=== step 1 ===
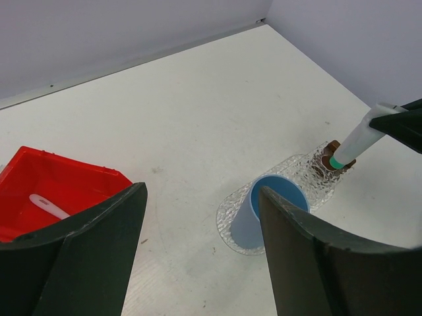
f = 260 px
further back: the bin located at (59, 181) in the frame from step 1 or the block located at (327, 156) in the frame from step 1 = The block.
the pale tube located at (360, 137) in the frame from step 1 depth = 41 centimetres.
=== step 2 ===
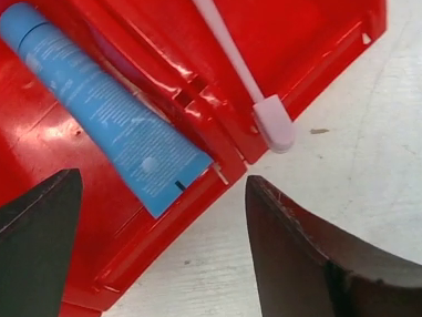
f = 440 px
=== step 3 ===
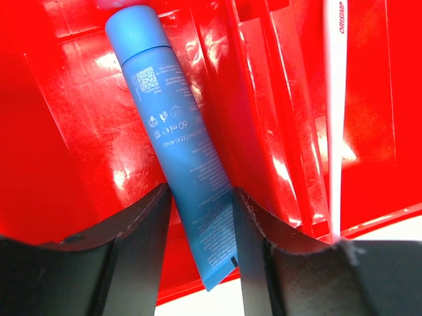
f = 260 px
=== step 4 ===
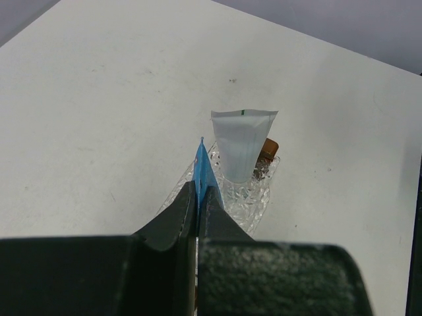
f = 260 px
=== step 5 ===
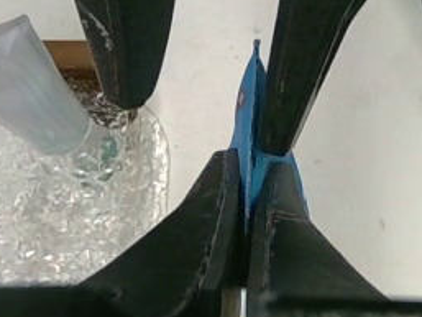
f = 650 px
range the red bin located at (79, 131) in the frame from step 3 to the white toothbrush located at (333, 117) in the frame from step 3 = 15 centimetres.
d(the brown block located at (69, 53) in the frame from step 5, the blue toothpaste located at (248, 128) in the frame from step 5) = 25 centimetres.
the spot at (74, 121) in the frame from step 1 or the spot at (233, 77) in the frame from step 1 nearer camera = The spot at (74, 121) in the frame from step 1.
